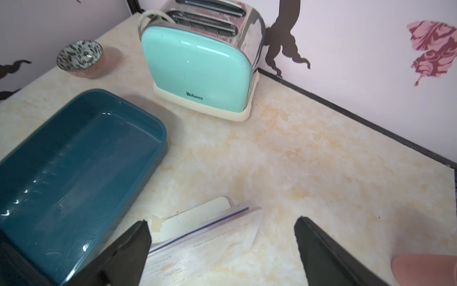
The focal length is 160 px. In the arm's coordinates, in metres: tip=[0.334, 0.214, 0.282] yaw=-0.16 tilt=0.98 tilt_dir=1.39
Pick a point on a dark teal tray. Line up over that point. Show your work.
Dark teal tray: pixel (75, 175)
Where the gripper would land: (220, 231)
Error right in the image ~ -0.324 m
Error up in the image ~ 0.103 m
Image right, in the arm's axes = (cos(yaw), sin(yaw)) = (cos(-0.16), sin(-0.16)) = (0.987, -0.159)
Image up, in the arm's axes = (-sin(yaw), cos(yaw)) = (0.159, 0.987)
Move = error right * image right + error up * image up = -0.324 * (0.987, -0.159) + 0.103 * (0.159, 0.987) = (-0.303, 0.153) m
New position = tip + move = (0.334, 0.214) + (-0.303, 0.153) = (0.031, 0.367) m
Distance to move = sqrt((-0.303)**2 + 0.153**2) = 0.339 m
Lined up before moving (within 0.02 m)? 0.339 >= 0.02, so no
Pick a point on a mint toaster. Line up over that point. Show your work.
Mint toaster: pixel (202, 38)
Where the gripper would land: (220, 231)
Error right in the image ~ -0.038 m
Error up in the image ~ 0.287 m
Image right, in the arm's axes = (cos(yaw), sin(yaw)) = (cos(-0.16), sin(-0.16)) = (0.987, -0.159)
Image up, in the arm's axes = (-sin(yaw), cos(yaw)) = (0.159, 0.987)
Move = error right * image right + error up * image up = -0.038 * (0.987, -0.159) + 0.287 * (0.159, 0.987) = (0.008, 0.289) m
New position = tip + move = (0.334, 0.214) + (0.008, 0.289) = (0.342, 0.503) m
Distance to move = sqrt(0.008**2 + 0.289**2) = 0.289 m
Lined up before moving (within 0.02 m)? 0.289 >= 0.02, so no
